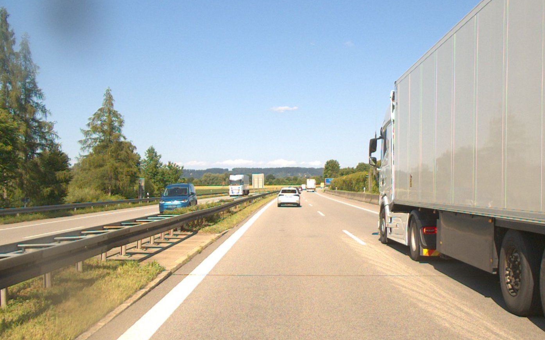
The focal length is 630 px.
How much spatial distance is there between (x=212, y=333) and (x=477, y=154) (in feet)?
15.2

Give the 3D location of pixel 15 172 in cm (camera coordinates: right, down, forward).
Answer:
(-1515, 18, 3799)

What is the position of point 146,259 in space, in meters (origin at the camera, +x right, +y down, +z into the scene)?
(-2.41, 1.63, 12.14)

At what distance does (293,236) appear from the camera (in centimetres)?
1878

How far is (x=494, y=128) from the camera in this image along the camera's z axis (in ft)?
27.0

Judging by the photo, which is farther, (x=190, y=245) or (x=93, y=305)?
(x=190, y=245)

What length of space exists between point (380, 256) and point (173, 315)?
7.03 meters

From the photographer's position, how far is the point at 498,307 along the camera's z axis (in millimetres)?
7978

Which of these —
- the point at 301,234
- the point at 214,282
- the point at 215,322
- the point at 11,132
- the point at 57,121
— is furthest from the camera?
the point at 57,121

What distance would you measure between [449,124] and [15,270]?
22.9 ft

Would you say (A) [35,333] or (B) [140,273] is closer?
(A) [35,333]

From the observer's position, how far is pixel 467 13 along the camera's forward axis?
31.1 ft

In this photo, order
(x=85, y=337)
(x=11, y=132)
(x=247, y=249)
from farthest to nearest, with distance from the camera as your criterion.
(x=11, y=132)
(x=247, y=249)
(x=85, y=337)

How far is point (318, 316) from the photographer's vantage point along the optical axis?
24.1ft

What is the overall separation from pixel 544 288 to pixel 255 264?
6.30 meters

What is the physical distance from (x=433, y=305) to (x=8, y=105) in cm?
4350

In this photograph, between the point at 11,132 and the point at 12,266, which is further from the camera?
the point at 11,132

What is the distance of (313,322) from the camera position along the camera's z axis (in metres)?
7.01

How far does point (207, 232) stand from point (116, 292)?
10702mm

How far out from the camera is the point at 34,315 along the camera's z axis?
695 centimetres

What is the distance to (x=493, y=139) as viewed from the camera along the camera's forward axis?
8194 millimetres

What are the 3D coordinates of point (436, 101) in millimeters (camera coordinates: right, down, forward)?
(2984, -1191, 11355)

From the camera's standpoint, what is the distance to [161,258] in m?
12.3
